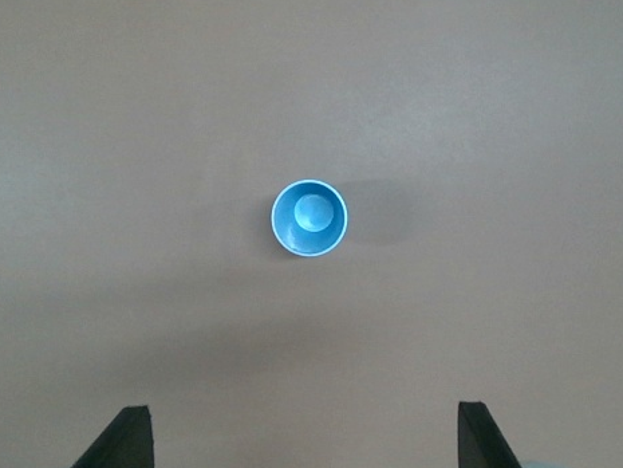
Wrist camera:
<question>Distance of the surface at <158, 276> from the lens?</question>
<answer>26.0 inches</answer>
<question>What's the depth of the surface at <495, 2> in this frame?</question>
<answer>23.3 inches</answer>
<question>I want to know how far the surface at <472, 352> is from the camera.</question>
<answer>25.3 inches</answer>
<question>Estimate the distance from the camera to the surface at <311, 369>.</question>
<answer>26.0 inches</answer>
